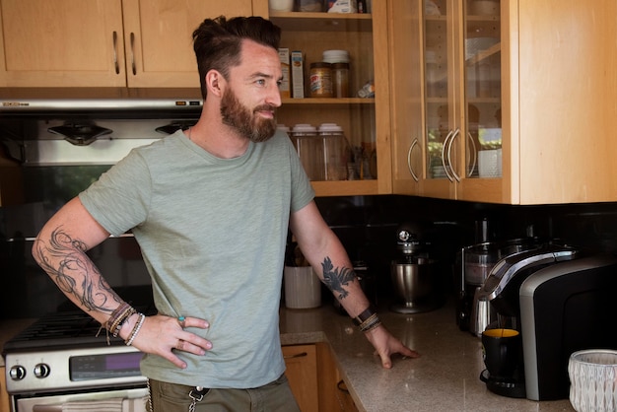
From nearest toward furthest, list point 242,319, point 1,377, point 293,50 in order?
1. point 242,319
2. point 1,377
3. point 293,50

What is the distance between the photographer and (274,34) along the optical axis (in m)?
1.58

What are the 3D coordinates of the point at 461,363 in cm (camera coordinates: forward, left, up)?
(156, -40, -41)

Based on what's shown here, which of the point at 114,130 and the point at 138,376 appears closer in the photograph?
the point at 138,376

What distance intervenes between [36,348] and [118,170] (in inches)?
33.8

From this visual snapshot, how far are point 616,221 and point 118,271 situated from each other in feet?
6.22

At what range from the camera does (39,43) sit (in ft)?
6.93

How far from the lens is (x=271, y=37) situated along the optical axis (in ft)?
5.16

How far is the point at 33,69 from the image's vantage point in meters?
2.12

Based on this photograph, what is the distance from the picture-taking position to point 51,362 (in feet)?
6.43

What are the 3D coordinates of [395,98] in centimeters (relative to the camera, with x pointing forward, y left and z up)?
(223, -33, 40)

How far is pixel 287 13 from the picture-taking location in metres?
2.28

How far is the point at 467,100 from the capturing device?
1.49m

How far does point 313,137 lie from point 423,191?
0.58 meters

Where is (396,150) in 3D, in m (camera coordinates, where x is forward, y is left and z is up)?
(2.23, -0.33, 0.21)

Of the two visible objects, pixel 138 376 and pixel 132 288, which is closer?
pixel 138 376

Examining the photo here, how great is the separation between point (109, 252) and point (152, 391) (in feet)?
3.64

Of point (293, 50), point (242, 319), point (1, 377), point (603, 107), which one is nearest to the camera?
point (603, 107)

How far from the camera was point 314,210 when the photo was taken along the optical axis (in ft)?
5.81

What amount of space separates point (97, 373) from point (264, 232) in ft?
2.86

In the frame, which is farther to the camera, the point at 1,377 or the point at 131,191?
the point at 1,377

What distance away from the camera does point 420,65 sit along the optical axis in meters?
1.89

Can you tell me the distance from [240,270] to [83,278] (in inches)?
14.8
